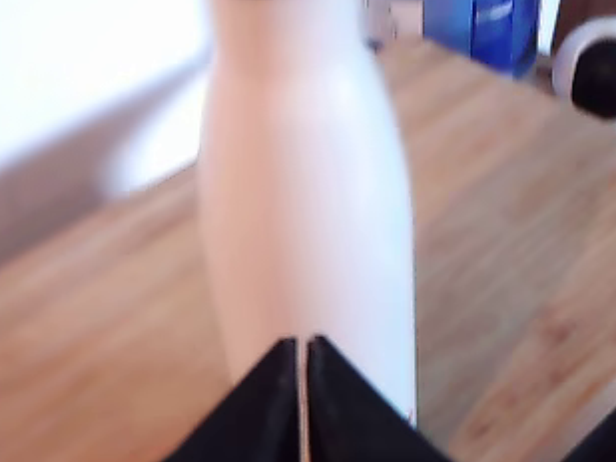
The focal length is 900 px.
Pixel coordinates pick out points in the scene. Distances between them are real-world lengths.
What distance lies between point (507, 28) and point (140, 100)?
269 millimetres

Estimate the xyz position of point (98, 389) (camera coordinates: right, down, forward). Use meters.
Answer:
(-0.097, 0.074, 0.421)

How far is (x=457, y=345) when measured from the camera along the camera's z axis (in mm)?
423

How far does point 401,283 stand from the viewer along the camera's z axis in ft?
0.919

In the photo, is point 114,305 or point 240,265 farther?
point 114,305

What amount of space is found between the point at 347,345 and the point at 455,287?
0.602 feet

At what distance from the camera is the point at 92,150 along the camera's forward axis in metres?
0.653

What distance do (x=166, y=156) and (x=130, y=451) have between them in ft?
1.146

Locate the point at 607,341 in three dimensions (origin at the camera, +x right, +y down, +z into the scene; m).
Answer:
(0.135, 0.050, 0.419)

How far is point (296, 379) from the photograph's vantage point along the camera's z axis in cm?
11.7

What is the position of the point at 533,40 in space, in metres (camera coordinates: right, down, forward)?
(0.167, -0.141, 0.666)

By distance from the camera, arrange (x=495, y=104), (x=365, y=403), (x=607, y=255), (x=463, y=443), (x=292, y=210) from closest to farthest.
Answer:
(x=365, y=403)
(x=292, y=210)
(x=463, y=443)
(x=607, y=255)
(x=495, y=104)

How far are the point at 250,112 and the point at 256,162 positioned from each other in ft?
0.045

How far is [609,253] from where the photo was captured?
45.7 cm

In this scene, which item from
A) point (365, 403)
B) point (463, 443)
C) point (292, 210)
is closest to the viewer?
point (365, 403)

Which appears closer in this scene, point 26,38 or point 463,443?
point 463,443

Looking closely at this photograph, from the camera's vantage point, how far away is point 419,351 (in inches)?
16.61

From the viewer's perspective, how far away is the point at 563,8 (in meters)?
0.906

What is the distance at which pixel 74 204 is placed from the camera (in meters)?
0.666

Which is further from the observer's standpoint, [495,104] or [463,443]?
[495,104]

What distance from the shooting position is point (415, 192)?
502 mm

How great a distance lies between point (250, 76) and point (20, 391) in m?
0.258

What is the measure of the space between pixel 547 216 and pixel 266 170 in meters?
0.279
